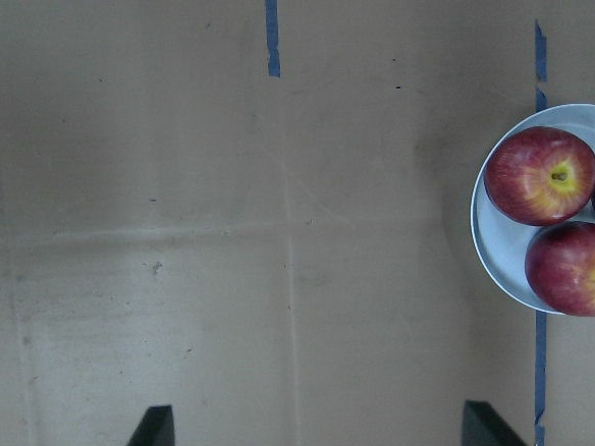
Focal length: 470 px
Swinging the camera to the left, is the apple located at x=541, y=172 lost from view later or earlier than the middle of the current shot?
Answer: Earlier.
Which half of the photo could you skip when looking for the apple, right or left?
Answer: Left.
